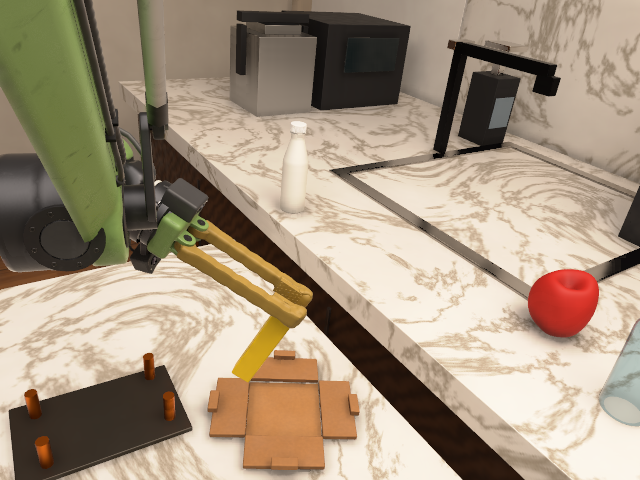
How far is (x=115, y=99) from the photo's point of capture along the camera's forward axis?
9.539ft

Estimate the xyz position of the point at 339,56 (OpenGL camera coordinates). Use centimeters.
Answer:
(7.0, 65.8, -186.9)

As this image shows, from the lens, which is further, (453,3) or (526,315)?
(453,3)

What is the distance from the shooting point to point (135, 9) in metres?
2.755

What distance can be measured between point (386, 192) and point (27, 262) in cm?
100.9

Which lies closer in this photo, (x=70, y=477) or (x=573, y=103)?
(x=70, y=477)

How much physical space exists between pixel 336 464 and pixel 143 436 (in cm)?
26.8

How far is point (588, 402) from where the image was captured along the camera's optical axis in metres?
0.741

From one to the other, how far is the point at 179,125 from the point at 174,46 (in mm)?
1564

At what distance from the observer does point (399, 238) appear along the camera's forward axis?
1.117 metres

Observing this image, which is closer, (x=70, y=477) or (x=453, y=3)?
(x=70, y=477)

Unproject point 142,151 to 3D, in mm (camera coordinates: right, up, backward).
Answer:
(-146, 73, -428)

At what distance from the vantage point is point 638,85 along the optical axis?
151.8 centimetres

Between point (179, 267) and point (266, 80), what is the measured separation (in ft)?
2.889

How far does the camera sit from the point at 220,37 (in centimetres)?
307.3

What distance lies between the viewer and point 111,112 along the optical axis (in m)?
0.335

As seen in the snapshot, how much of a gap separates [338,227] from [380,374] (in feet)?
1.060

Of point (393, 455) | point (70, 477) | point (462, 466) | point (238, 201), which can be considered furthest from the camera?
point (238, 201)

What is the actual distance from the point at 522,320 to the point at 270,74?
1.204 meters

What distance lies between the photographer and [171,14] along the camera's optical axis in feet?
9.399

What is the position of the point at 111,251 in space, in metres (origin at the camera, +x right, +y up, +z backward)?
(-0.169, -0.009, -0.423)

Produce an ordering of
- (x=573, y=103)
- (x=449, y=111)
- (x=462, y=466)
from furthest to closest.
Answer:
(x=573, y=103) > (x=449, y=111) > (x=462, y=466)

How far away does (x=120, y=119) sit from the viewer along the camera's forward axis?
297.2cm
